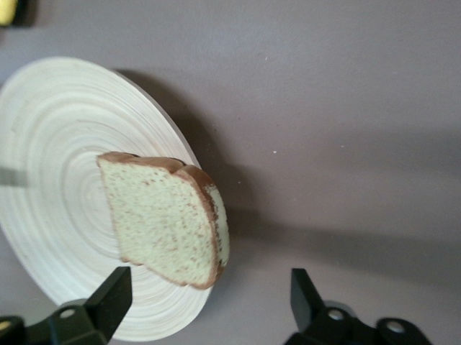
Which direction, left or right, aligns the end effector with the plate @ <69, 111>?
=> left
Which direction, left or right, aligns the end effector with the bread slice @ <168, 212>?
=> left
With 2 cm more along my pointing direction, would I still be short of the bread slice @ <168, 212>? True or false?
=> true
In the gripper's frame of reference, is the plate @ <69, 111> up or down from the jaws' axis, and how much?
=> up: 10.7 cm
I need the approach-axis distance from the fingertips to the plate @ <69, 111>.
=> 10.7 cm
